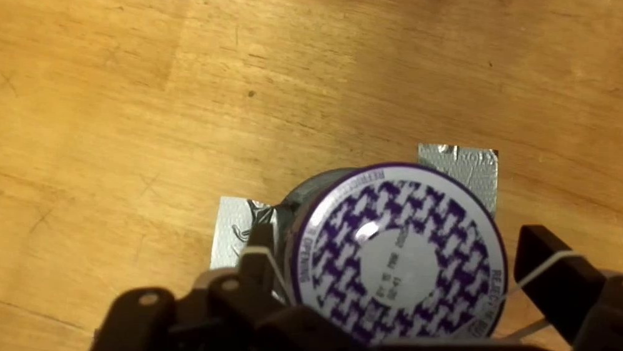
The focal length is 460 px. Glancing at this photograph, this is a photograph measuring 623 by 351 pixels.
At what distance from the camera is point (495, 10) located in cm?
28.4

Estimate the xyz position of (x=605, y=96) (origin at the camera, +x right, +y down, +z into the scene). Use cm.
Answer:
(17.9, -4.8, 27.9)

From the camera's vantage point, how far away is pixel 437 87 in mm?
281

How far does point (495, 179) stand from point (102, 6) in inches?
10.36

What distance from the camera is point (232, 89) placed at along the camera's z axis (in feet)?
0.920

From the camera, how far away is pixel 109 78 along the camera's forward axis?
28.1 centimetres

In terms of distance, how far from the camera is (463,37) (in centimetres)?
28.3

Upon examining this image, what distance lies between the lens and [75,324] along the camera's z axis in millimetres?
268

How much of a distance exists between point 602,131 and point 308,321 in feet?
0.865

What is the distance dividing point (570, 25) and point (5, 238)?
0.366m

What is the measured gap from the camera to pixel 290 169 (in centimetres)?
27.6

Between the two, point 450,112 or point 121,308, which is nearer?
point 121,308

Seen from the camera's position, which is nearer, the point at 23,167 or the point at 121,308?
the point at 121,308

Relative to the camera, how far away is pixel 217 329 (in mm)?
107

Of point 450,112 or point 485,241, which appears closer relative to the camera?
point 485,241

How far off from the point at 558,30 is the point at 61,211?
0.321 m

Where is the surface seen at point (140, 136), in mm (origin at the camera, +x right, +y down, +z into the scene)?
(-104, -24, 278)

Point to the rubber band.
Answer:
(541,267)
